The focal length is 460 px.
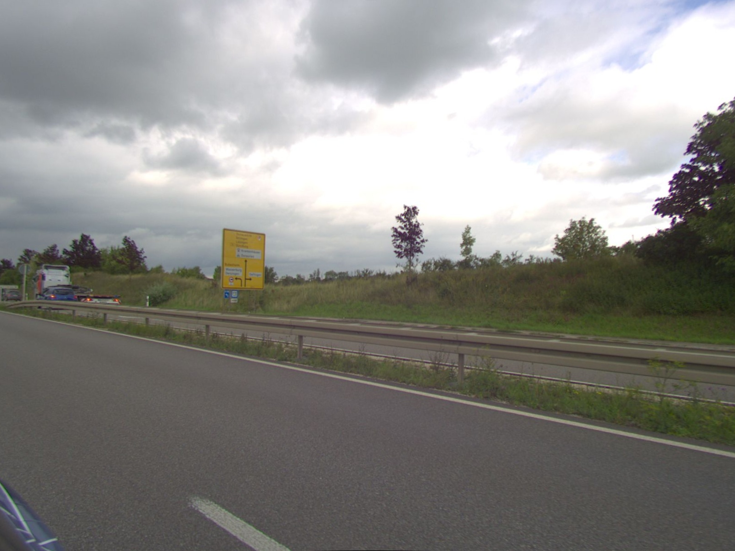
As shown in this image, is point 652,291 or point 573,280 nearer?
point 652,291

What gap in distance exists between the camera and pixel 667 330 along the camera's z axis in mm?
19619

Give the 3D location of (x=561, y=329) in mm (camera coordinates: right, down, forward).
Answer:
(8893, 2411, 20871)

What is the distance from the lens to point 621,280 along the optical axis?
2334 cm

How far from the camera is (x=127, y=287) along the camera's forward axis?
181 feet

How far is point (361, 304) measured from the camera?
3225 centimetres

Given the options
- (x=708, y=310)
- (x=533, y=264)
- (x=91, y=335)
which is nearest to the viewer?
(x=91, y=335)

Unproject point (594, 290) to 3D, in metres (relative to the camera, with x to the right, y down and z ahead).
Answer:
(11.51, 0.77, 23.06)

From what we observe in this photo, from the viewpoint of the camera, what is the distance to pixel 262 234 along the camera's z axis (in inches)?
1405

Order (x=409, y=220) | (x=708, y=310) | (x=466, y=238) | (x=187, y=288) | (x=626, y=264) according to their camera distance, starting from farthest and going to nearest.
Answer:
(x=187, y=288), (x=466, y=238), (x=409, y=220), (x=626, y=264), (x=708, y=310)

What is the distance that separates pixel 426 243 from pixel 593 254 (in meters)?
10.6

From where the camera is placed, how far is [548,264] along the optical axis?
2812 cm

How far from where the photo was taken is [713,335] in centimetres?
1844

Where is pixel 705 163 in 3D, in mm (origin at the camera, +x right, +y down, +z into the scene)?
(14347, -4639, 19227)

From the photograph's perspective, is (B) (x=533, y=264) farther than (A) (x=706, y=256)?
Yes

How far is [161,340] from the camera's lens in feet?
43.6

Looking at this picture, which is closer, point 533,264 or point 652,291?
point 652,291

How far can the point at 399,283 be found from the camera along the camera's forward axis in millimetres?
32660

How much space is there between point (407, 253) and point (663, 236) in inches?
604

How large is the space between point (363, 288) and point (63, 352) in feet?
82.4

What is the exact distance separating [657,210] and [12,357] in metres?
25.3

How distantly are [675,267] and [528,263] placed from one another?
35.3ft

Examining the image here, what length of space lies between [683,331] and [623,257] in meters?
10.1
